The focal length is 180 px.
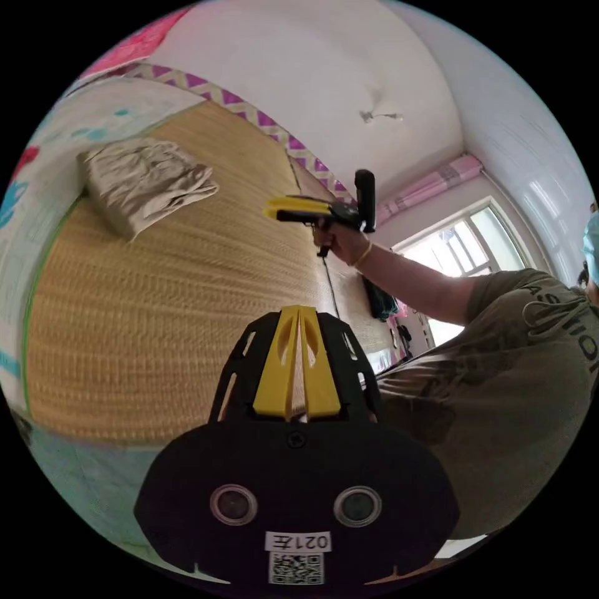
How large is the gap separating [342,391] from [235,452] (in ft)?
0.155

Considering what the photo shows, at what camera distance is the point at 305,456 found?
42 millimetres

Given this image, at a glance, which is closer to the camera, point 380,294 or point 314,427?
point 314,427

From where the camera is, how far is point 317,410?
62 millimetres

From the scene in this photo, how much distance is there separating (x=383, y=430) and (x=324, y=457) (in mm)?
22

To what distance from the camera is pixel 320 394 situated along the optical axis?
0.221 feet

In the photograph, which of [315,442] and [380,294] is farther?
[380,294]

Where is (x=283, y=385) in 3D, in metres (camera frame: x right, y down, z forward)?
(-0.008, 0.034, 0.070)

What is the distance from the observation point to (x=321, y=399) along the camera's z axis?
0.065 meters

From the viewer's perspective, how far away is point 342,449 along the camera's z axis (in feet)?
0.143

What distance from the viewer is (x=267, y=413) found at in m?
0.061

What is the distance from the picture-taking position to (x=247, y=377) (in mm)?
72

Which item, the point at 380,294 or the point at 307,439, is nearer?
the point at 307,439

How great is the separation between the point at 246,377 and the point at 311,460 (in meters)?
0.044

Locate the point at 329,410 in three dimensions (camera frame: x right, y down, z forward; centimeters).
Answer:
(1.1, 4.1, 6.1)

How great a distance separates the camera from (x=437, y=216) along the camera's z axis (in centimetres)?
204.6

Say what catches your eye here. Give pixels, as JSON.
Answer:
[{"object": "bright window", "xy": [474, 246]}]
